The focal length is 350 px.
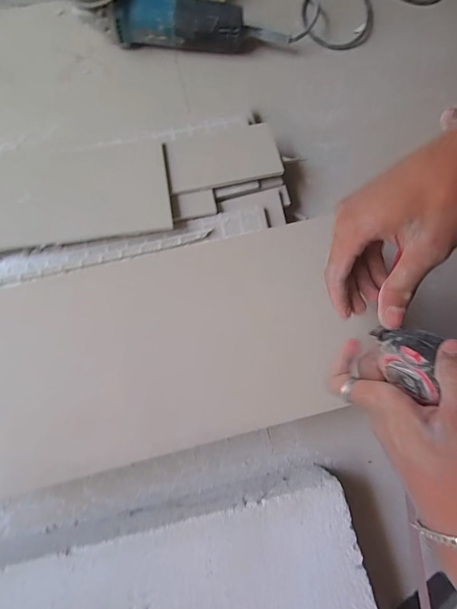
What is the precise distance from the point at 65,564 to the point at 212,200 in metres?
0.41

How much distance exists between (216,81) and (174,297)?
36.8cm

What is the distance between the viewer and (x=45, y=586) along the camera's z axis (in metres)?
0.33

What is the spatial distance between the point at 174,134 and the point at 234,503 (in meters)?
0.45

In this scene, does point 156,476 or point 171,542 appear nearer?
point 171,542

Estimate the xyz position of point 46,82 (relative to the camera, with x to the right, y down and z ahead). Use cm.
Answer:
(-28.5, -34.7, 51.0)

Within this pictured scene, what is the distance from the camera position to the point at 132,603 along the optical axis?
0.34m

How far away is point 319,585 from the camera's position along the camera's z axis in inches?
13.74

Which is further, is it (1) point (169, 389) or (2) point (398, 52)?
(2) point (398, 52)

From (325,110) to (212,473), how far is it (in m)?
0.55

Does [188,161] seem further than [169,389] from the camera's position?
Yes

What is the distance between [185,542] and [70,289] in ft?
0.92

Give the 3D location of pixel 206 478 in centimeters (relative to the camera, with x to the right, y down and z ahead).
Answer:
(-2.8, 20.8, 42.5)

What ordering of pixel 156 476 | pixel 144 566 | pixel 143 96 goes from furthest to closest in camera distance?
pixel 143 96 → pixel 156 476 → pixel 144 566

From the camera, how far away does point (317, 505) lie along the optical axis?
36.1cm

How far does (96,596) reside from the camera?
0.33 metres

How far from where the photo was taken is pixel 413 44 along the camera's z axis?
0.56 metres

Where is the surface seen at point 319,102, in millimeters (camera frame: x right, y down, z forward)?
(142, -317, 539)

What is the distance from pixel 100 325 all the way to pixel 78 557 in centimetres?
22.2

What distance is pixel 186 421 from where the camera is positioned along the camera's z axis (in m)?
0.35

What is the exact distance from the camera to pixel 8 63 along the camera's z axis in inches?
20.17

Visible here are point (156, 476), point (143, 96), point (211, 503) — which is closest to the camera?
point (211, 503)

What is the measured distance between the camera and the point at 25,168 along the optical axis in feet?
1.33
